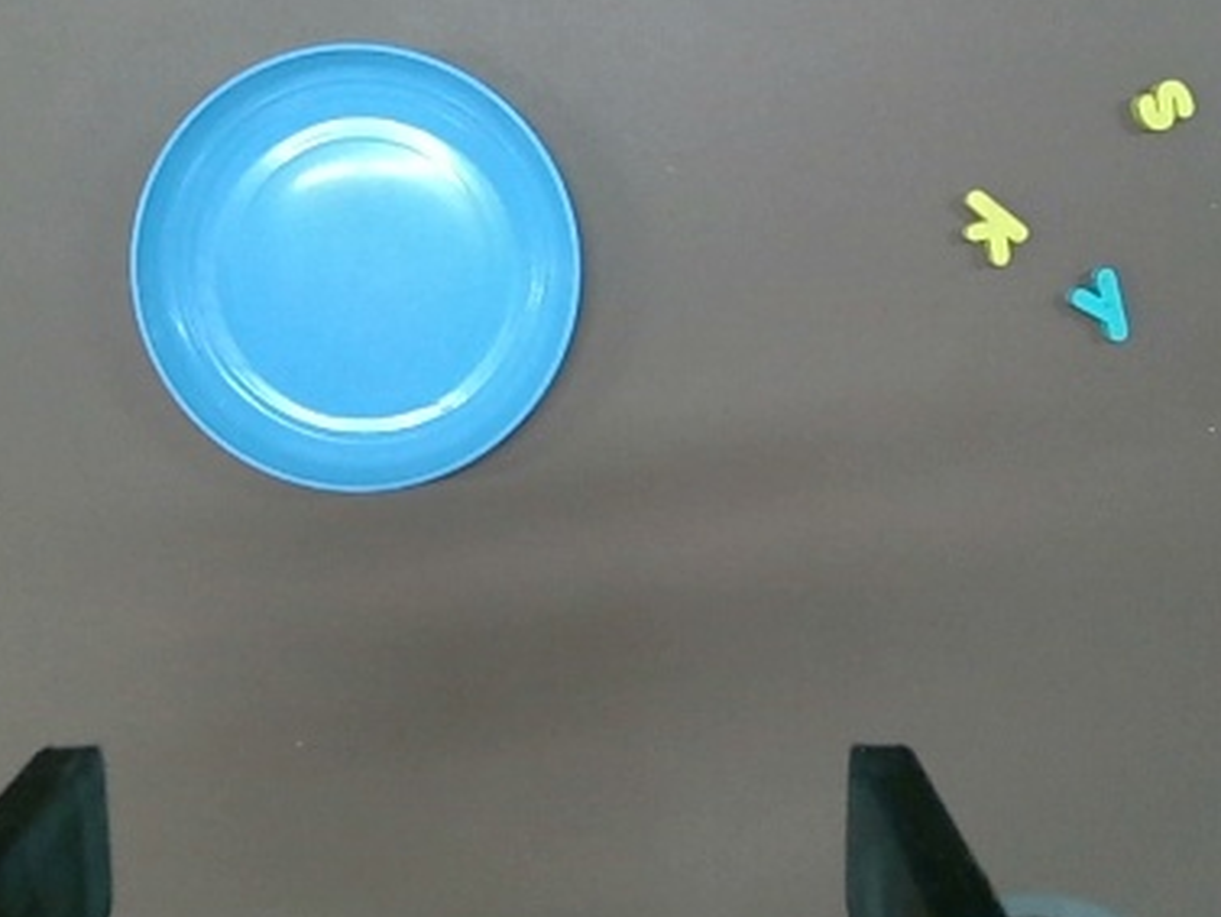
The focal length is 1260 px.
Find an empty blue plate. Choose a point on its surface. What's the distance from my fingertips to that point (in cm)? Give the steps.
Where the fingertips would meet: at (481, 773), depth ≈ 16.4 cm
Empty blue plate: at (361, 270), depth ≈ 56.9 cm
Forward = object depth - fingertip depth = 56.9 - 16.4 = 40.5 cm
Right of the fingertips ≈ -8.0 cm
Down from the fingertips ≈ -7.5 cm
Distance = √(forward² + right² + down²) = √(40.5² + (-8.0)² + (-7.5)²) = 42.0 cm
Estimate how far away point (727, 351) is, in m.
0.582
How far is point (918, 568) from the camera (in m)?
0.592
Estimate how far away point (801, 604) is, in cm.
59.2
